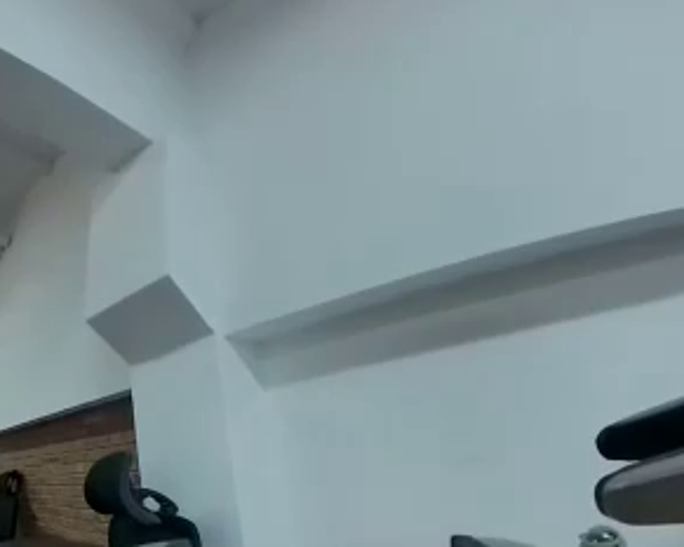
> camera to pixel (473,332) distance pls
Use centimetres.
85.2 centimetres
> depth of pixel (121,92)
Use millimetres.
1021 millimetres
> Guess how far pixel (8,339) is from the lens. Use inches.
69.6 inches
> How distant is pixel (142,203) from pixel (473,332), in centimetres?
100.2 centimetres
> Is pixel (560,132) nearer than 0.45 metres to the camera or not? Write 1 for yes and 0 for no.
0
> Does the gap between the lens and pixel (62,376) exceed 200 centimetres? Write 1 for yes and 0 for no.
0
